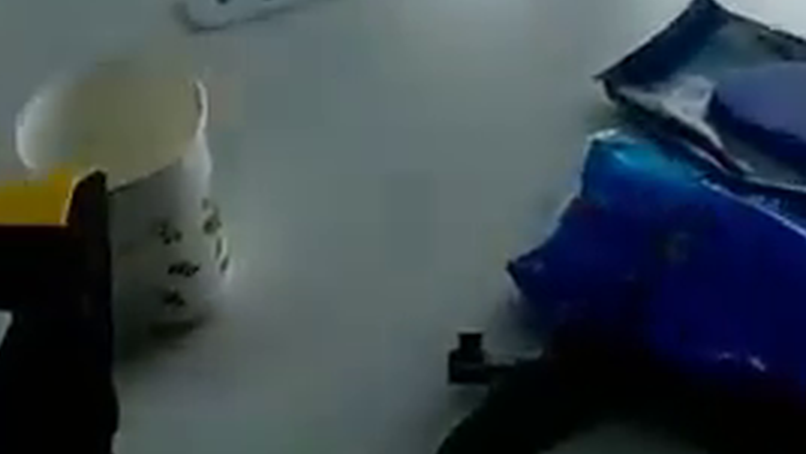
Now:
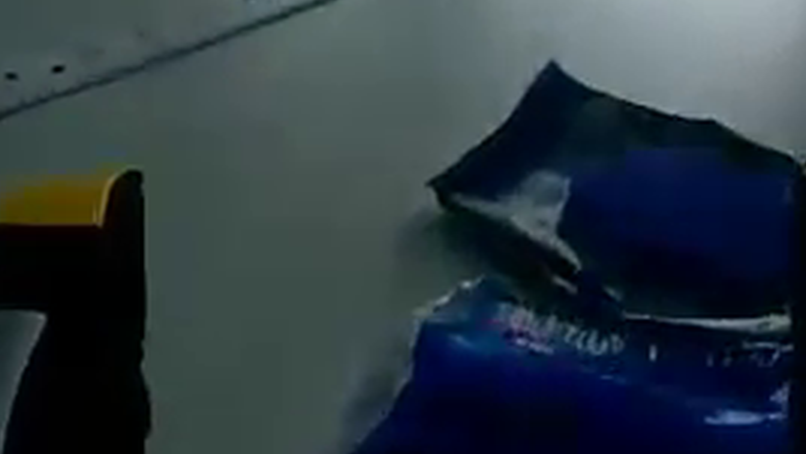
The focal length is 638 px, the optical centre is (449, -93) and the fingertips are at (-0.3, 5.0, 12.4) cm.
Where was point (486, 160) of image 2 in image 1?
[644, 62]
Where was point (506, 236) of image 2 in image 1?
[659, 118]
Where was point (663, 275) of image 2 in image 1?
[787, 154]
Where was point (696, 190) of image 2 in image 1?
out of view
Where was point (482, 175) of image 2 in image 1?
[640, 73]
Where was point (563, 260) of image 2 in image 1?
[706, 138]
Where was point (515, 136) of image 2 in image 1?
[668, 46]
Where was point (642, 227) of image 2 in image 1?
[771, 118]
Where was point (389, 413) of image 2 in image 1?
[557, 223]
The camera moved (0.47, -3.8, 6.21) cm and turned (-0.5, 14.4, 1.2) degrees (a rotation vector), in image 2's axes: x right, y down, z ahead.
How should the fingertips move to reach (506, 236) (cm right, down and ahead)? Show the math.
In image 1: (659, 118)
Lens distortion: too large to triangulate
Estimated depth ≈ 24.0 cm
Right of the camera ≈ 2.4 cm
Down from the camera ≈ 13.7 cm
From the fingertips = (right, down, depth) - fingertips = (2.4, 13.7, 24.0) - (-0.3, 5.0, 12.4) = (2.7, 8.7, 11.6) cm
Would the fingertips close on that exact spot? no
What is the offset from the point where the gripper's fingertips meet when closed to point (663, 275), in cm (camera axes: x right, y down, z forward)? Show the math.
In image 1: (787, 154)
Lens distortion: too large to triangulate
Estimated depth ≈ 21.3 cm
Right of the camera ≈ 8.5 cm
Down from the camera ≈ 14.6 cm
From the fingertips = (right, down, depth) - fingertips = (8.5, 14.6, 21.3) - (-0.3, 5.0, 12.4) = (8.8, 9.6, 8.9) cm
Would the fingertips close on that exact spot? no
